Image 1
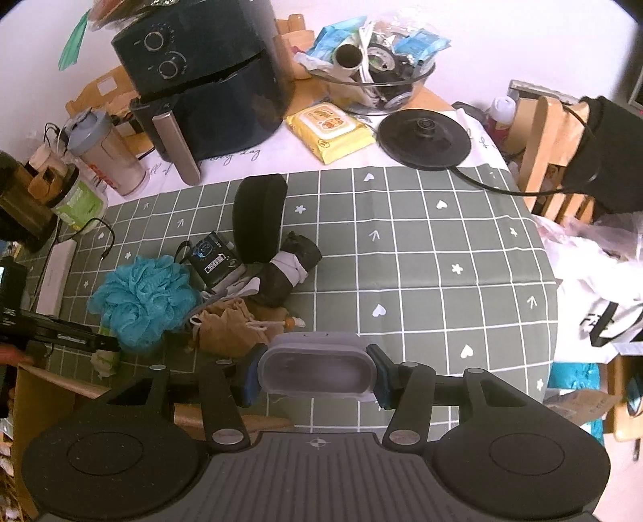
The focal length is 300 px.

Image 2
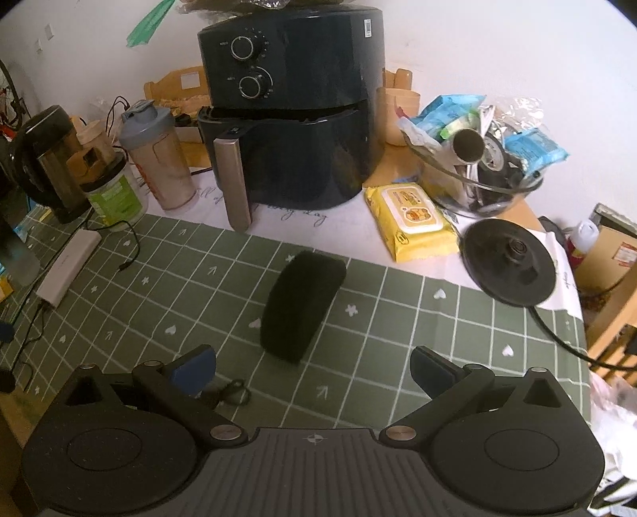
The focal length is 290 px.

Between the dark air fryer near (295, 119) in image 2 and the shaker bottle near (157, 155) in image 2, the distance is 211 mm.
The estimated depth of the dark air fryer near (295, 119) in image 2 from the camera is 330 mm.
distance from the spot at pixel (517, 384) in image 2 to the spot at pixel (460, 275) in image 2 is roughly 304 mm
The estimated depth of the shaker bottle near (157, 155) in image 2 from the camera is 371 mm.
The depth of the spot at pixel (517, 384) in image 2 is 70 mm.
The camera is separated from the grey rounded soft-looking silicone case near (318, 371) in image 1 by 107 mm.
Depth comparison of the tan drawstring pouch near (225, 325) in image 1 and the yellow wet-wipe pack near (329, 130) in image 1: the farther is the yellow wet-wipe pack.
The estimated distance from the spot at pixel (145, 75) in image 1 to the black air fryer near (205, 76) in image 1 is 103 mm.
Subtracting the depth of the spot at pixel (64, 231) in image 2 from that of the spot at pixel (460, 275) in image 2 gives -149 mm.
